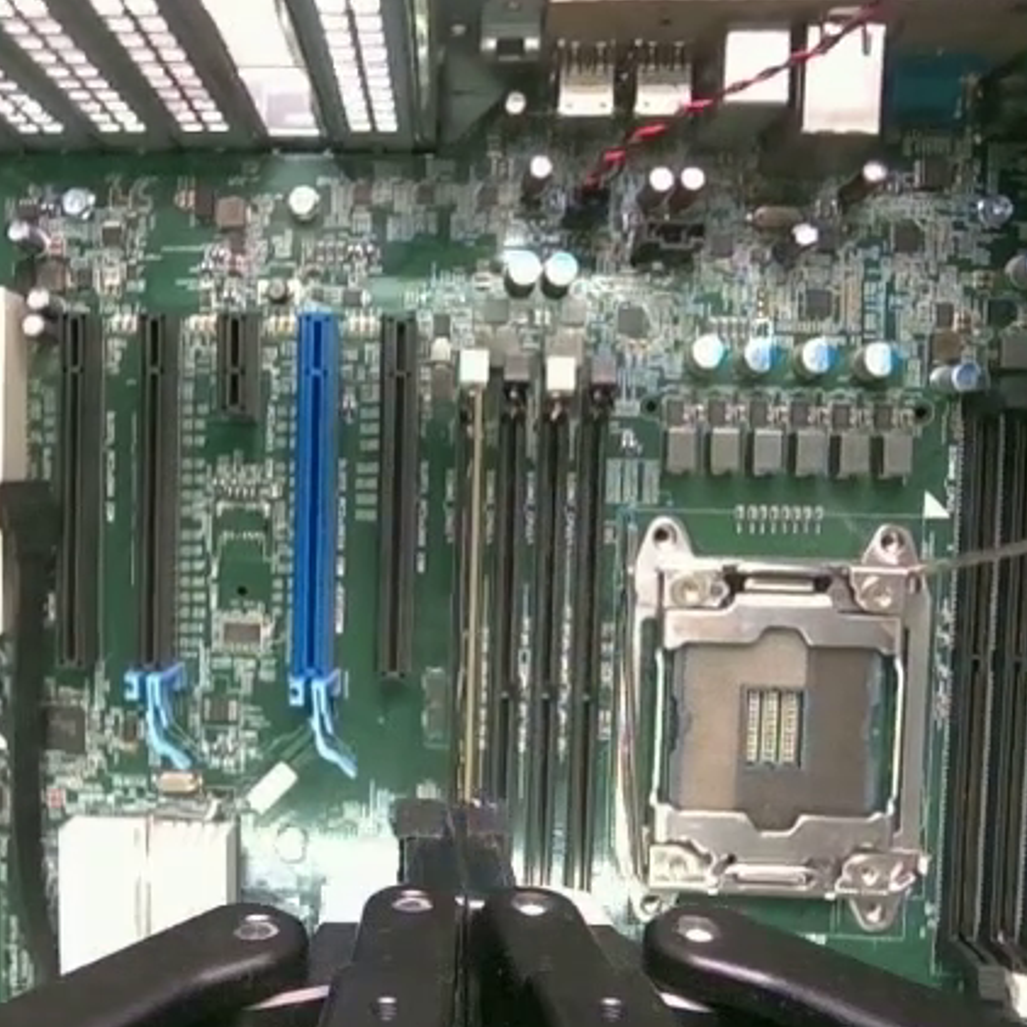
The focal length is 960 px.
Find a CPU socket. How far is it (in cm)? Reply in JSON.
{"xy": [782, 685], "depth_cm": 23.5}
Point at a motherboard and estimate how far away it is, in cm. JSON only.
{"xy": [475, 473], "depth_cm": 21.4}
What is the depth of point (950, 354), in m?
0.231
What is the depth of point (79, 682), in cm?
24.9
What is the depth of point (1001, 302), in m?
0.232
